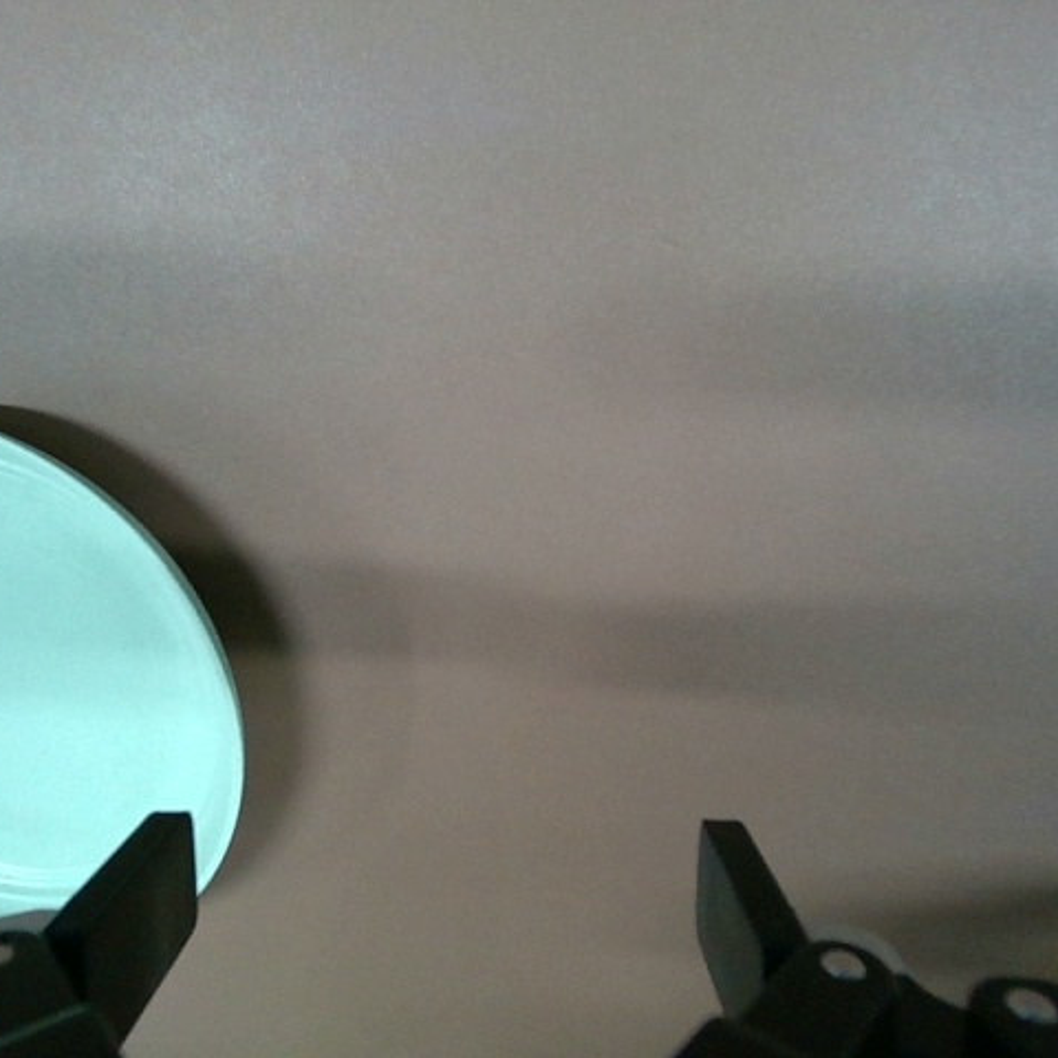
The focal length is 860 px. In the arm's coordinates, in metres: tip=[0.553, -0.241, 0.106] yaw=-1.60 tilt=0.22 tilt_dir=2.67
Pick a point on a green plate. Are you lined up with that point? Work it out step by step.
Green plate: pixel (14, 688)
Where the gripper would land: (503, 632)
Offset right in the picture ~ -0.170 m
Offset up in the picture ~ -0.024 m
Picture right, in the arm's axes = (cos(yaw), sin(yaw)) = (cos(-1.60), sin(-1.60)) = (-0.029, -1.000)
Picture up, in the arm's axes = (-sin(yaw), cos(yaw)) = (1.000, -0.029)
Move = offset right * picture right + offset up * picture up = -0.170 * (-0.029, -1.000) + (-0.024) * (1.000, -0.029) = (-0.019, 0.171) m
Goal = tip + move = (0.553, -0.241) + (-0.019, 0.171) = (0.534, -0.070) m
Length of the move = sqrt((-0.019)**2 + 0.171**2) = 0.172 m
Lined up (within 0.02 m)? 0.172 >= 0.02, so no
